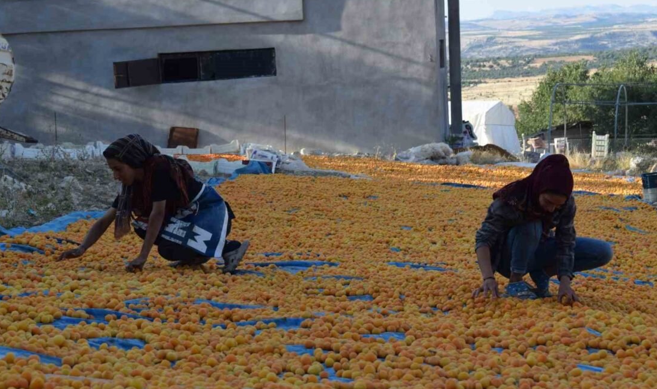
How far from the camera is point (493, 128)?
38534 mm

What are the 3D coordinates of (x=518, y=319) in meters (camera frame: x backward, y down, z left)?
(-4.45, 0.69, -1.05)

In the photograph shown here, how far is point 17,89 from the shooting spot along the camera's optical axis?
57.0ft

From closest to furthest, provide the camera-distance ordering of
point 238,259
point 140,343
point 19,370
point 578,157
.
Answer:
point 19,370
point 140,343
point 238,259
point 578,157

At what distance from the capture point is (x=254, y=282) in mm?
5433

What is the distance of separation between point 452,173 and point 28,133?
929cm

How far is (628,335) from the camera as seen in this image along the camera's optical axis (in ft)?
13.5

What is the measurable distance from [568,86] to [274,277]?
38.3 m

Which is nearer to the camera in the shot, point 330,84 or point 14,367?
point 14,367

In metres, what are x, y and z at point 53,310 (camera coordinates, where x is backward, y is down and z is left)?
(-4.14, 0.60, 1.41)

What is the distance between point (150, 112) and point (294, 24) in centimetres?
366

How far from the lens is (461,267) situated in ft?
21.2

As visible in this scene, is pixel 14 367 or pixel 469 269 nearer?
pixel 14 367

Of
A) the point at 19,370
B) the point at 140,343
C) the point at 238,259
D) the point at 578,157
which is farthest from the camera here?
the point at 578,157

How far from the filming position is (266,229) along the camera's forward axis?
26.8ft

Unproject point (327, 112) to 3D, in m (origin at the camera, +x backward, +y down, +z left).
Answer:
(-17.41, -1.78, 0.01)

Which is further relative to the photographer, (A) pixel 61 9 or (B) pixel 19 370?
(A) pixel 61 9

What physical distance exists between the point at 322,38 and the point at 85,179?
8.18 m

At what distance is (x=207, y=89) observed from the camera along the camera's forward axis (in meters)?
17.4

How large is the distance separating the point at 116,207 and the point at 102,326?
1.48 meters

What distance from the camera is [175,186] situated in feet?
17.2

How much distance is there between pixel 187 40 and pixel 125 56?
1.39 meters

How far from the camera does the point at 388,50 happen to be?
56.3 ft
